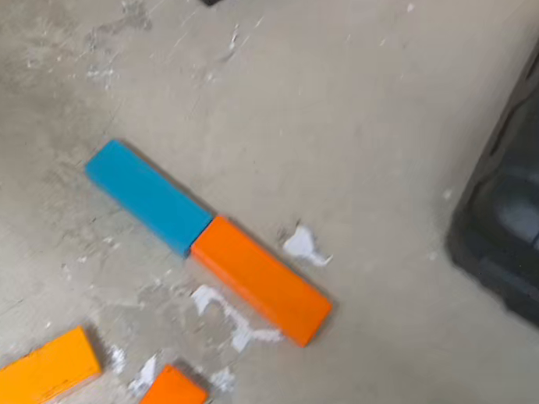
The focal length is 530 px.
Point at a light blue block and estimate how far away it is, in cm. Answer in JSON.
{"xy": [121, 172], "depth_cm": 35.2}
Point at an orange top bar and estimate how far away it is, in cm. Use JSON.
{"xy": [282, 296], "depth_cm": 31.8}
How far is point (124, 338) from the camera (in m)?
0.32
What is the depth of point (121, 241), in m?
0.35
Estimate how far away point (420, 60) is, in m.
0.42
